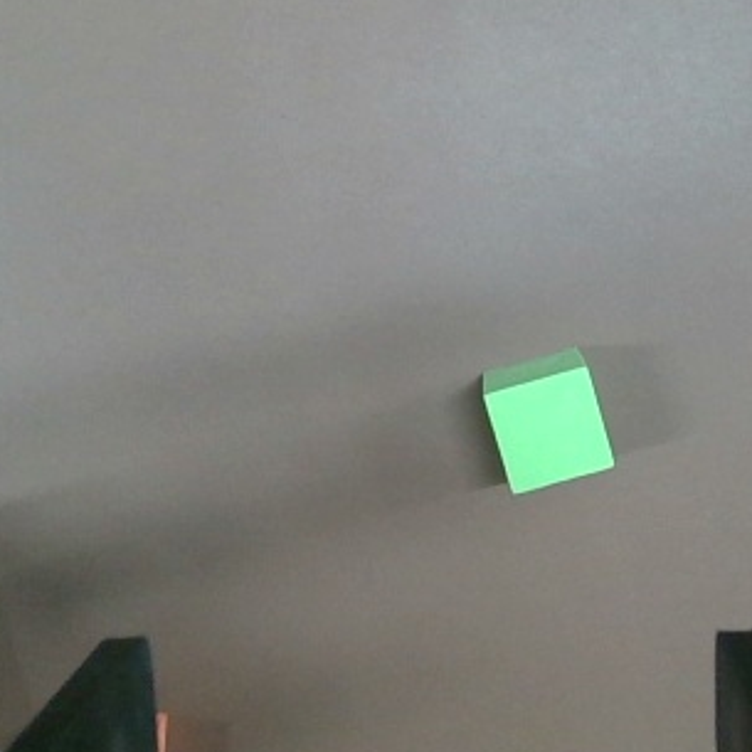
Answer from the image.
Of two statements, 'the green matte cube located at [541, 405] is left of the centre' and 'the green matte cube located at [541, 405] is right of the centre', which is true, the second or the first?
The second.
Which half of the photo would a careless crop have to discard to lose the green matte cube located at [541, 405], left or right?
Right.
